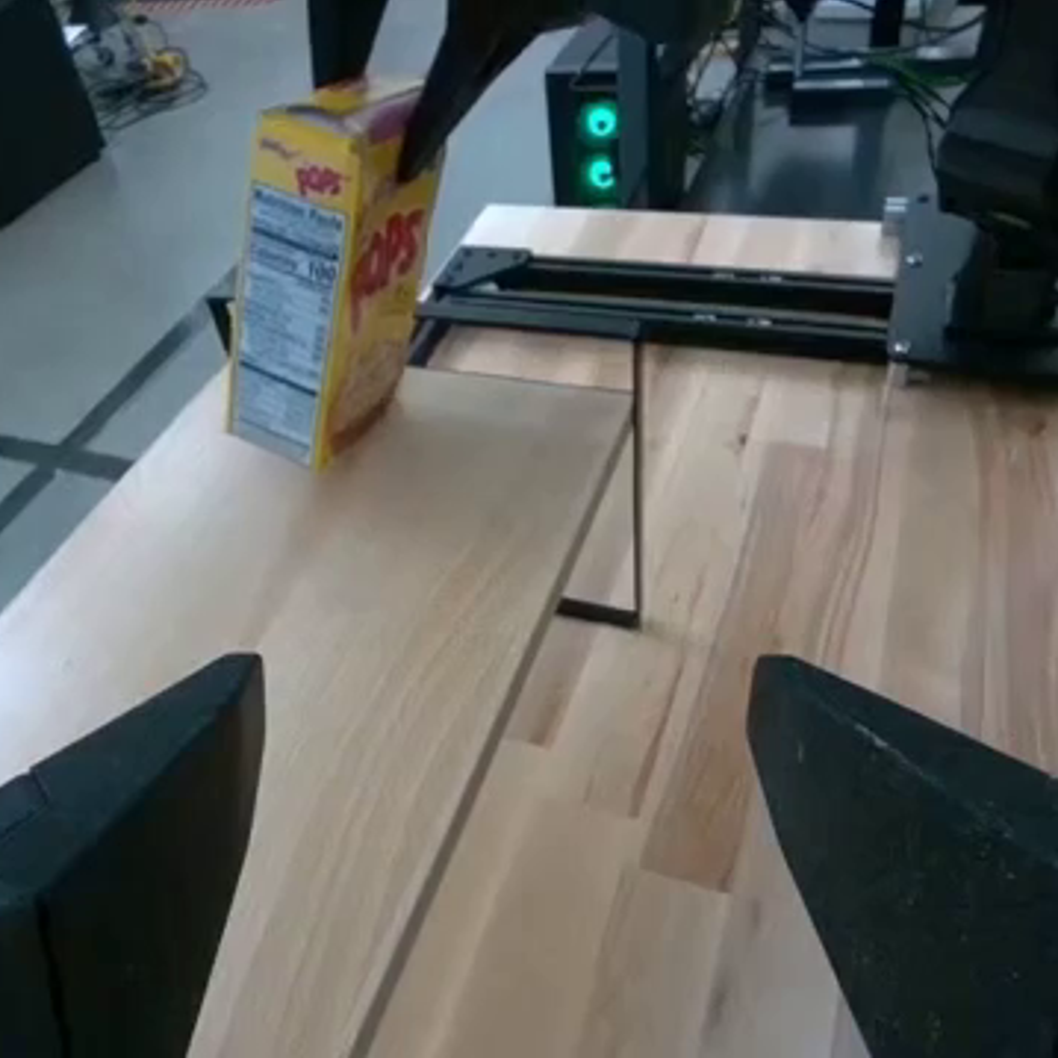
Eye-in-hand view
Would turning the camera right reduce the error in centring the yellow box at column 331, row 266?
no
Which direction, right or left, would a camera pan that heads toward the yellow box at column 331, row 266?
left
